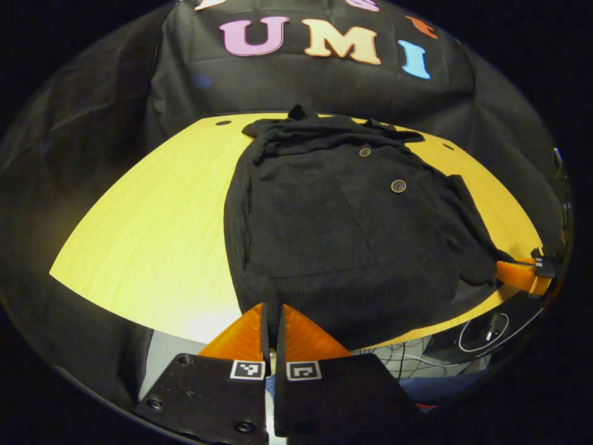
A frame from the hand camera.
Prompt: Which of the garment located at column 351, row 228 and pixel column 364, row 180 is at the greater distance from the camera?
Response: The farther one is pixel column 364, row 180.

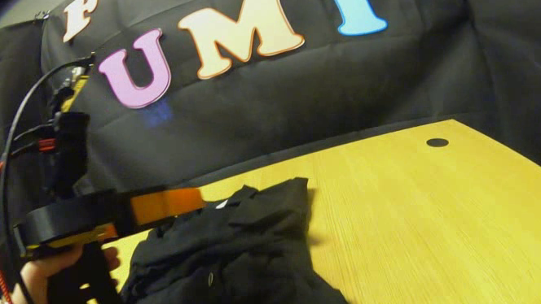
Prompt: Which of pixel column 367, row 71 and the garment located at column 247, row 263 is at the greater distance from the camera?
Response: The farther one is pixel column 367, row 71.

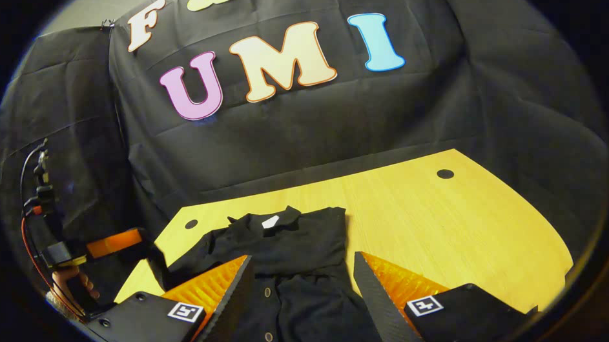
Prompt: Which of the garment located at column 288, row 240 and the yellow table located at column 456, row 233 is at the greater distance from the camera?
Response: The farther one is the garment.

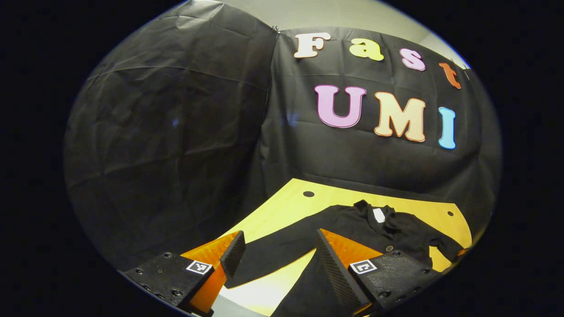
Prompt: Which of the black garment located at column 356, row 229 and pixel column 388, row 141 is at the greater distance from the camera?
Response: The farther one is pixel column 388, row 141.

